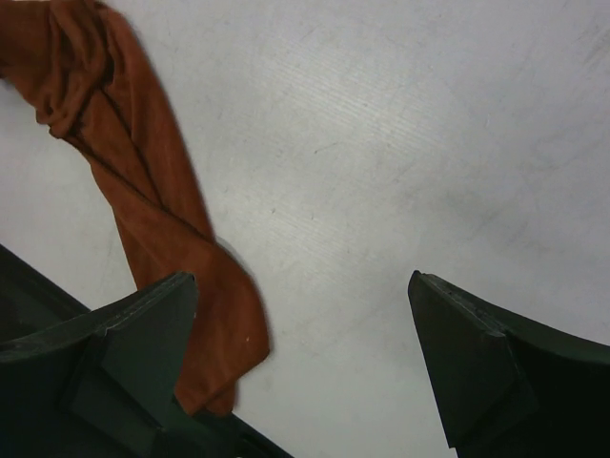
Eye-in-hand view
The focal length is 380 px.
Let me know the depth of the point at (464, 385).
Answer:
100mm
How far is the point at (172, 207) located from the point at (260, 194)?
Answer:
99mm
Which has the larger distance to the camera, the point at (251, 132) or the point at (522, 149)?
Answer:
The point at (251, 132)
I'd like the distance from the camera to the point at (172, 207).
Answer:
386mm
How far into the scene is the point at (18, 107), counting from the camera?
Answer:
437mm
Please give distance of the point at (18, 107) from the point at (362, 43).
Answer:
405mm
